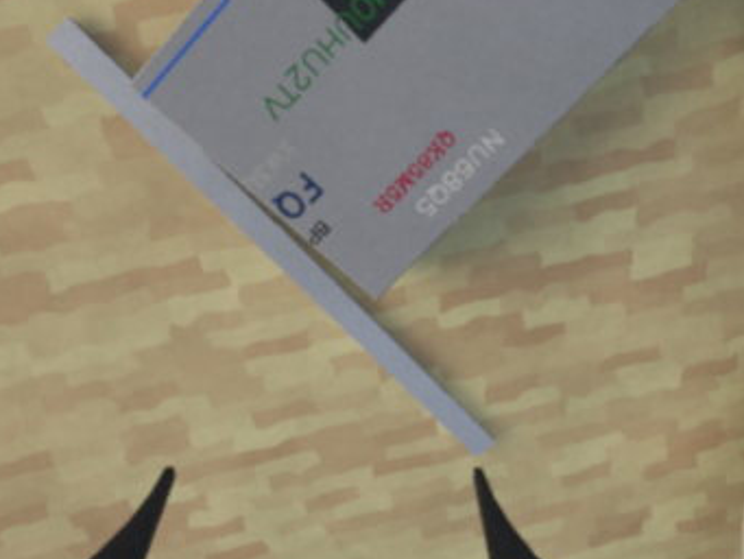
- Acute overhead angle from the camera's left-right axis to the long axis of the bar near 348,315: 49°
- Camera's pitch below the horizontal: 66°
